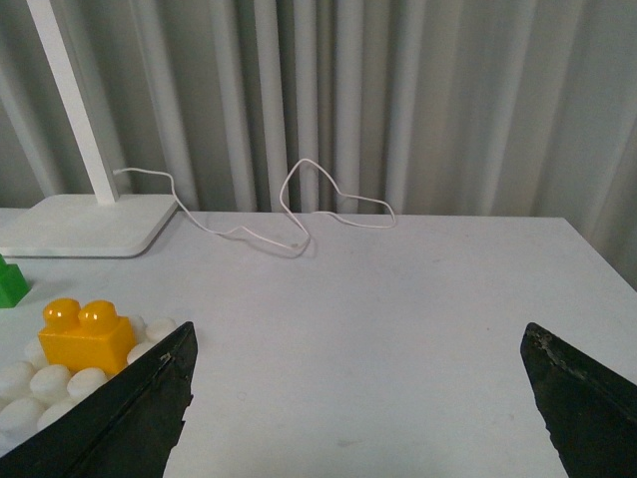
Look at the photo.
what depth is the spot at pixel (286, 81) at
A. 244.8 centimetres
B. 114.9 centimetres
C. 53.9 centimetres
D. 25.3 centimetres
C. 53.9 centimetres
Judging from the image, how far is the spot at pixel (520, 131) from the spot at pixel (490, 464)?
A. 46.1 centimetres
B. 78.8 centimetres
A. 46.1 centimetres
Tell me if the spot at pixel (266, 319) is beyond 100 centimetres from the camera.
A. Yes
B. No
B. No
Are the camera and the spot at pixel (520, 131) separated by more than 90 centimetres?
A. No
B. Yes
A. No
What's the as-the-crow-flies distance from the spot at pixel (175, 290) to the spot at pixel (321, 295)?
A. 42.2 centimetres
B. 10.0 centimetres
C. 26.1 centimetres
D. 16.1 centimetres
D. 16.1 centimetres
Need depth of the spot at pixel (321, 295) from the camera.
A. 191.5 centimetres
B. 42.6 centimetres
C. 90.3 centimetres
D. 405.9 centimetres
B. 42.6 centimetres
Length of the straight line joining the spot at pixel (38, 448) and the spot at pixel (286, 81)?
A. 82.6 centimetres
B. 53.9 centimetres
B. 53.9 centimetres
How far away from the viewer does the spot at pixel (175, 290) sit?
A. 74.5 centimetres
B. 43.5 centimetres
B. 43.5 centimetres
